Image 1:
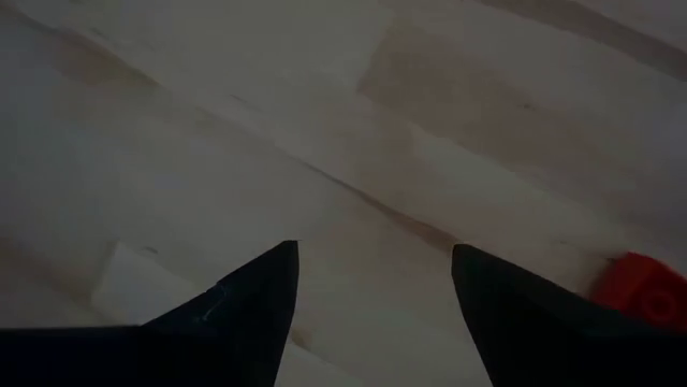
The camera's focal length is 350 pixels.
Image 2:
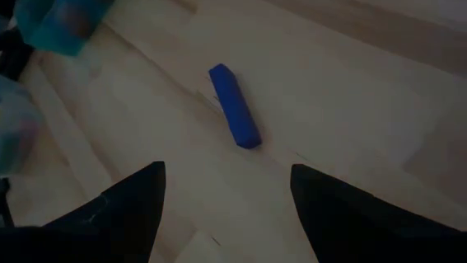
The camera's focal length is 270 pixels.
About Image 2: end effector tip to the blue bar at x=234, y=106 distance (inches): 4.7
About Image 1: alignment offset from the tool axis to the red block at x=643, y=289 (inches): right 5.0; down 1.6
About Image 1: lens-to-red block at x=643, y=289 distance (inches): 6.3
